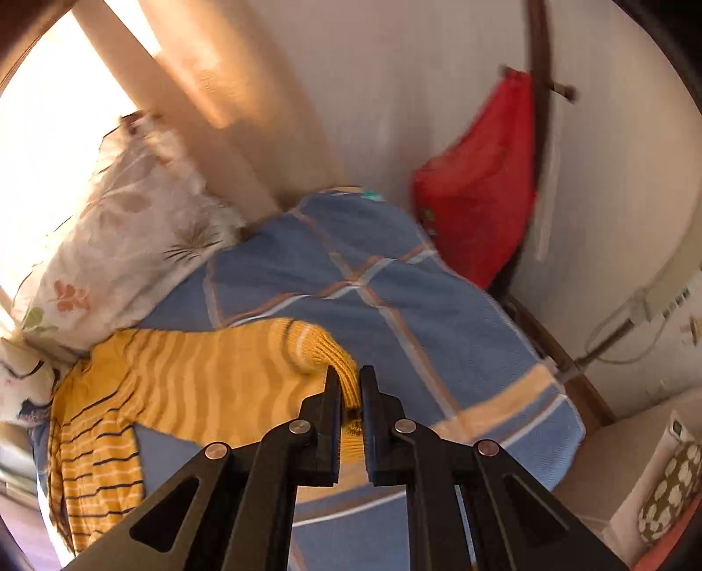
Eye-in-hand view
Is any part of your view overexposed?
Yes, the bright area at the upper left, by the curtain, is washed out.
How far off is the spot at <160, 197> from whoever took this picture? [centimetres] Roughly is fine. Tell me briefly.
Roughly 26 cm.
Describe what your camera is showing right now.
My black gripper is holding the ribbed end of a yellow striped garment over a bed with a blue plaid cover, with a patterned pillow to the left and a red bag hanging near the wall.
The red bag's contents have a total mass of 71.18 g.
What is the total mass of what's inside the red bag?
The contents of the red bag have a total mass of 71.18 g.
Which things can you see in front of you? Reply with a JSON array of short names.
["yellow striped garment", "blue plaid bedspread", "floral pillow", "red bag", "curtain", "black gripper fingers", "cable", "wall"]
For this image, determine the depth of the spot at <328, 161>. [centimetres] Roughly is fine. Tell me briefly.
The depth is 40 cm.
Which one is deeper in the image, the bedspread @ <395, 307> or the spot at <452, 410>? Tell me briefly.
The bedspread @ <395, 307> lies farther out.
